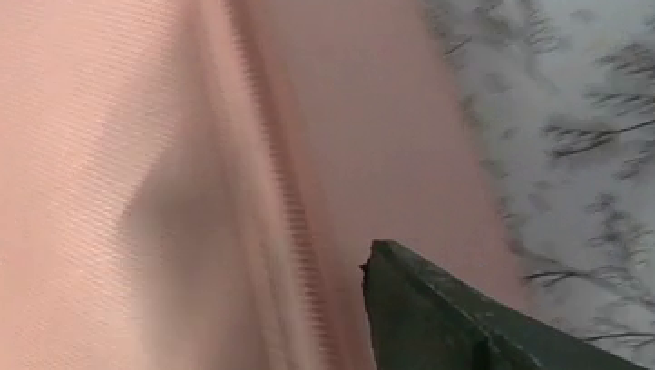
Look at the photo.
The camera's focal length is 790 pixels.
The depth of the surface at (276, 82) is 16 centimeters.
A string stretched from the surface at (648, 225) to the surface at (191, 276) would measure 11 centimeters.
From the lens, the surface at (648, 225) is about 21 centimeters away.
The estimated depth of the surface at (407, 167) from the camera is 19 centimeters.
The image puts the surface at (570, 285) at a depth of 22 centimeters.
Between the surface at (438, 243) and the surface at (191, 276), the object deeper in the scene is the surface at (438, 243).
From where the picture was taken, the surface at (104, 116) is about 17 centimeters away.
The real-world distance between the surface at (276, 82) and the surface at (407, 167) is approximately 5 centimeters.
